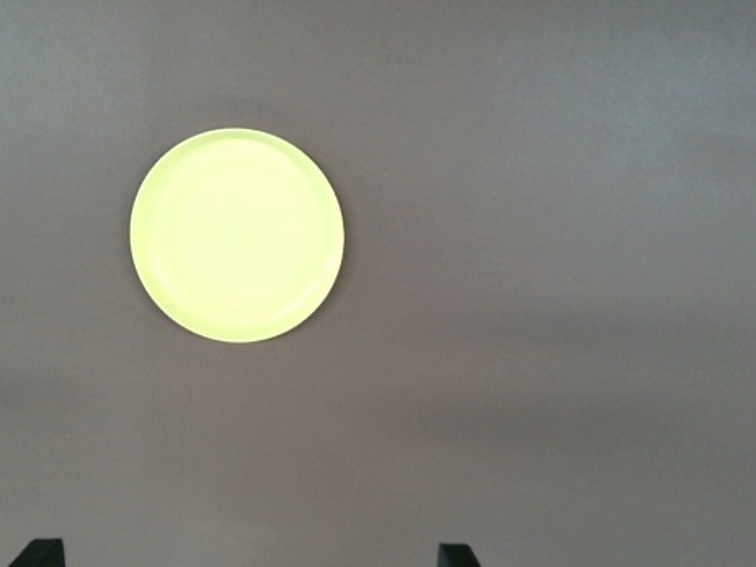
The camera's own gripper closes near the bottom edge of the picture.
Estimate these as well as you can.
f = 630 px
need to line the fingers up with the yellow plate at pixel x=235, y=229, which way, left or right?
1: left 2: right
1
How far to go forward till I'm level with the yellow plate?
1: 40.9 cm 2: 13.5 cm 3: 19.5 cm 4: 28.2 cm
1
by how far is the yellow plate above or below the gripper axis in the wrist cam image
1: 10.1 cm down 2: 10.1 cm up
2
